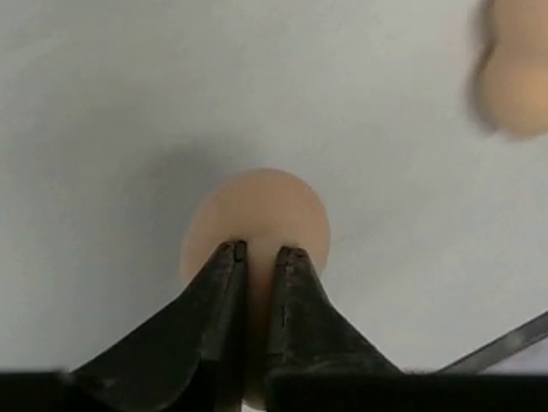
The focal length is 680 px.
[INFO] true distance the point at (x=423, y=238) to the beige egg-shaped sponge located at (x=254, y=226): 137 millimetres.
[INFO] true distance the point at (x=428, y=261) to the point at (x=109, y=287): 127 millimetres.
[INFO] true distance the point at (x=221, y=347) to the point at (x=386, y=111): 162 millimetres.
